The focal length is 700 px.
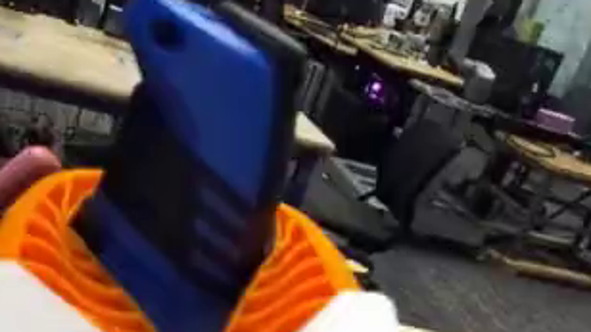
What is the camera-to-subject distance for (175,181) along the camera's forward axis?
0.549 ft

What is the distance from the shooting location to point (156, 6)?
162 mm

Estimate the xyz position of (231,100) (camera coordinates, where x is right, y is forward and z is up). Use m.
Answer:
(-0.015, 0.164, 0.015)

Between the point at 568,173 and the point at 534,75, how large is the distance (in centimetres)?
85.0

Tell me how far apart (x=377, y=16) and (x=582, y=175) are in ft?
7.117

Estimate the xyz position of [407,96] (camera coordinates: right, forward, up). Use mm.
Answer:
(736, 4869, 466)

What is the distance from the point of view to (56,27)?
2.626m

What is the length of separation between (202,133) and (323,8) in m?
5.797

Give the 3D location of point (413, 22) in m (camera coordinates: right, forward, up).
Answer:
(0.935, 5.873, 1.169)

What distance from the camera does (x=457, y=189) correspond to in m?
5.295

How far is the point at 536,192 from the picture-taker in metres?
5.173

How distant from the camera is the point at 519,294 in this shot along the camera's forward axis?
14.661 ft

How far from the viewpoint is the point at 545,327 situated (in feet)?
13.512

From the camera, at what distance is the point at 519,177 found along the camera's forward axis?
17.568 ft

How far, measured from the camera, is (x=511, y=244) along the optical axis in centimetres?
510.8
